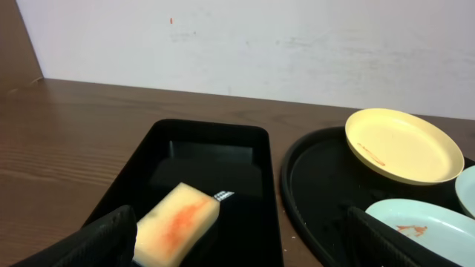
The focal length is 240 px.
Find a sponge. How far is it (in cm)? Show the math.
Pixel: (178, 222)
Opposite edges: (151, 210), (194, 245)
Size in pixels = √((194 − 151)² + (245 − 210)²) = 55 px
Physical size ≈ 5.8 cm
Distance = focal length × physical size ÷ size in pixels = 240 × 5.8 ÷ 55 = 25.3 cm
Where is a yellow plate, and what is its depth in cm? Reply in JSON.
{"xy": [401, 144], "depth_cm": 42.3}
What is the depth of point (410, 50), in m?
0.505
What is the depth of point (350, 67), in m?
0.531
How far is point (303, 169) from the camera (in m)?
0.383
